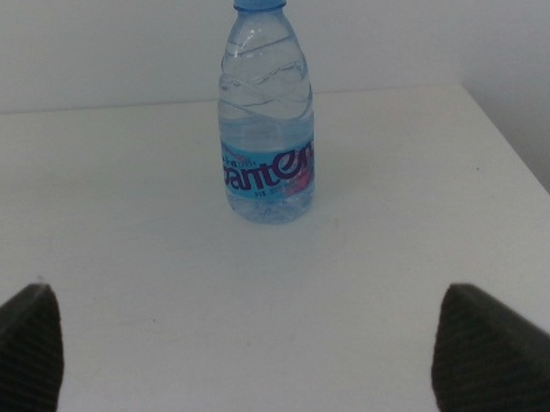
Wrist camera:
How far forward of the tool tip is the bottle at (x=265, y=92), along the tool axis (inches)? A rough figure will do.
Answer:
11 inches
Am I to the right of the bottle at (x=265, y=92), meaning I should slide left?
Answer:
No
